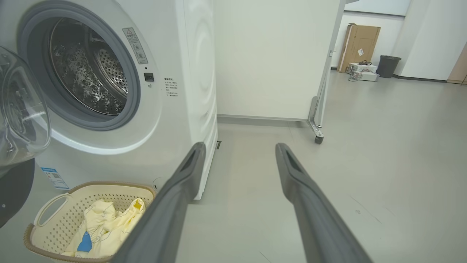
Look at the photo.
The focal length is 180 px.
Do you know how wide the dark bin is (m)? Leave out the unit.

0.2

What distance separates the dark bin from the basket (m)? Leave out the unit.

3.5

